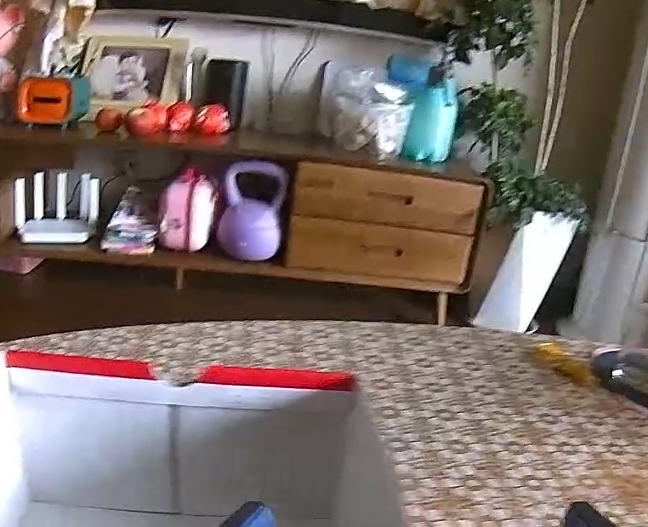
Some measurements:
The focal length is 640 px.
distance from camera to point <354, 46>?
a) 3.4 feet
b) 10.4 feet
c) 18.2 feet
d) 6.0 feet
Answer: d
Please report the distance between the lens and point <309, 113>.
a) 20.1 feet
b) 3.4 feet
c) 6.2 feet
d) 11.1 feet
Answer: c
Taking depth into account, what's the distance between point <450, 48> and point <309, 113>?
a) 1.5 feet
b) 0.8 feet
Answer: a
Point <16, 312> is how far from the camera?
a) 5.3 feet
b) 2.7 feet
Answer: a
